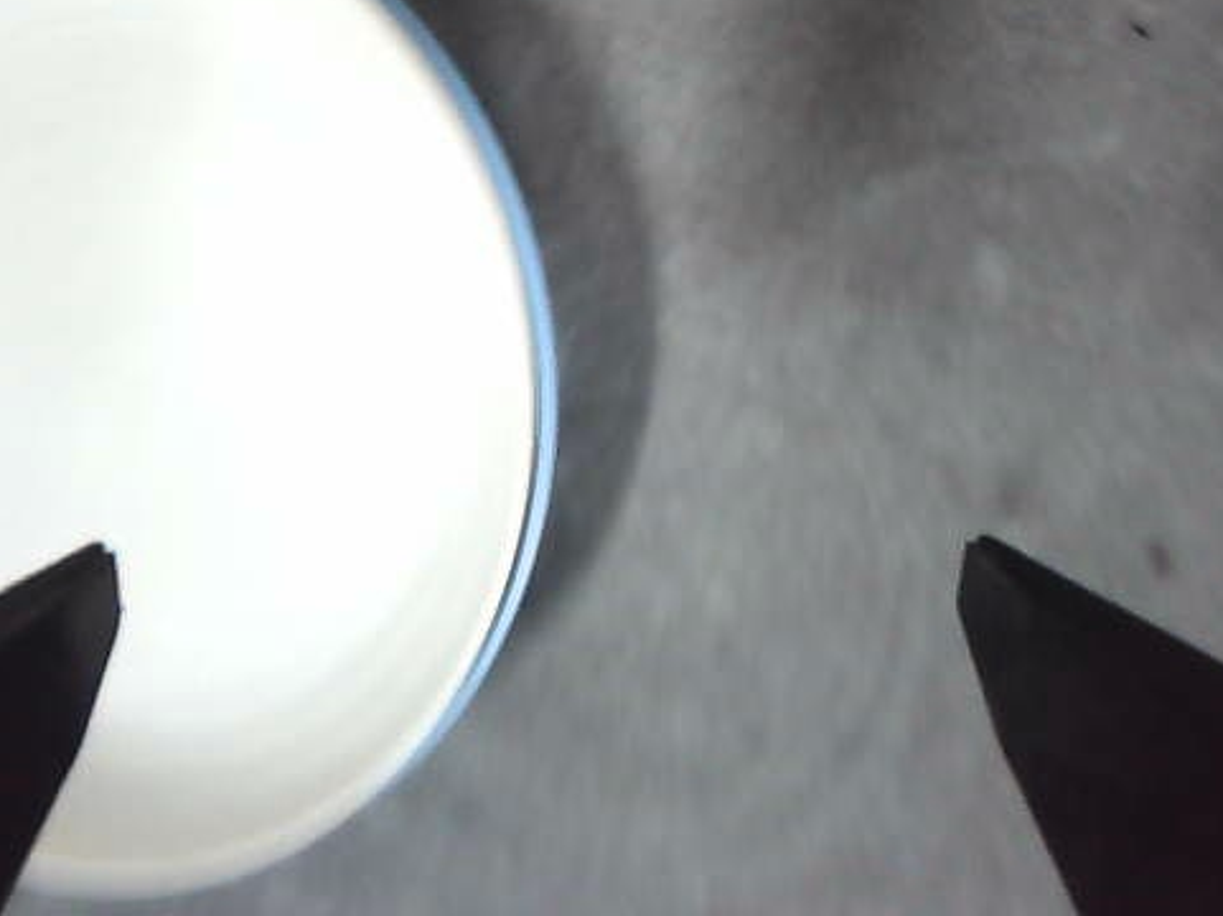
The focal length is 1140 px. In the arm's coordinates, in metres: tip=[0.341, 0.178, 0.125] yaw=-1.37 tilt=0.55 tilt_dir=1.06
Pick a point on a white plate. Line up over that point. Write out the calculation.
White plate: pixel (120, 235)
Where the gripper would land: (760, 455)
Error right in the picture ≈ -0.134 m
Error up in the picture ≈ 0.039 m
Picture right, in the arm's axes = (cos(yaw), sin(yaw)) = (cos(-1.37), sin(-1.37)) = (0.199, -0.980)
Picture up, in the arm's axes = (-sin(yaw), cos(yaw)) = (0.980, 0.199)
Move = error right * picture right + error up * picture up = -0.134 * (0.199, -0.980) + 0.039 * (0.980, 0.199) = (0.012, 0.139) m
Target = tip + move = (0.341, 0.178) + (0.012, 0.139) = (0.353, 0.317) m
Length of the move = sqrt(0.012^2 + 0.139^2) = 0.140 m
Already lined up (within 0.02 m)? 0.140 >= 0.02, so no
